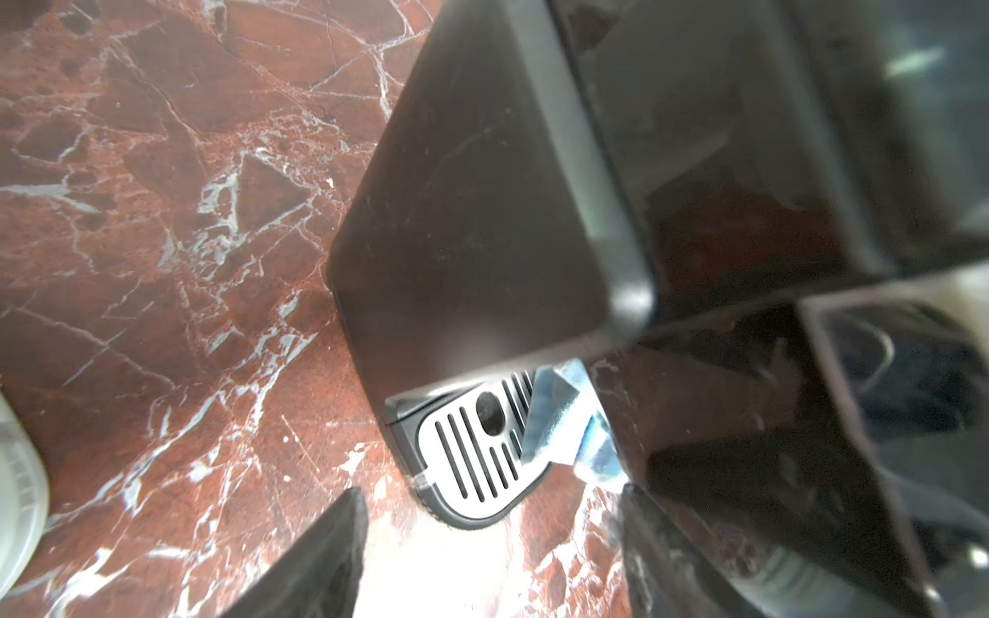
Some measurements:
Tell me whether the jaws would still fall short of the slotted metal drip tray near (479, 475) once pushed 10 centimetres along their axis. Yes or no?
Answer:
no
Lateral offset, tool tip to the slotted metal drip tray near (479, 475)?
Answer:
0.8 centimetres to the left
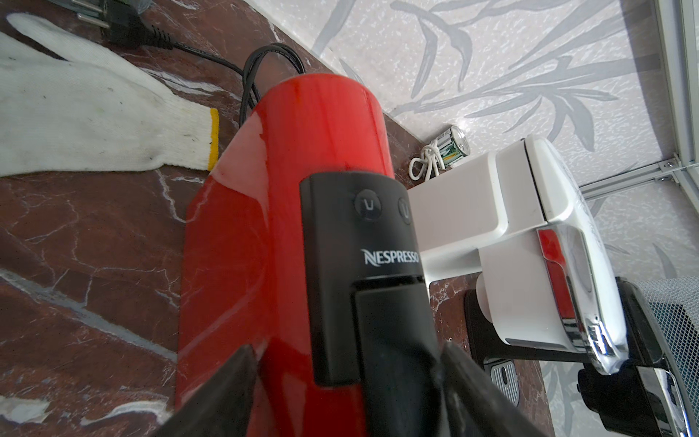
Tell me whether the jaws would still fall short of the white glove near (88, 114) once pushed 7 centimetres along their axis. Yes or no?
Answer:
yes
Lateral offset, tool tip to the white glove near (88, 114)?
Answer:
21.8 centimetres to the left
